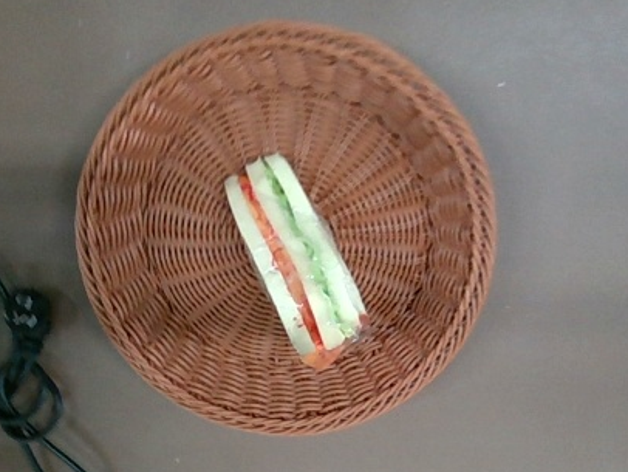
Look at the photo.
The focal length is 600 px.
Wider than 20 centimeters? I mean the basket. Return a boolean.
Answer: True
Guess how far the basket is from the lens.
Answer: Roughly 46.2 centimeters
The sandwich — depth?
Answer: Roughly 38.6 centimeters
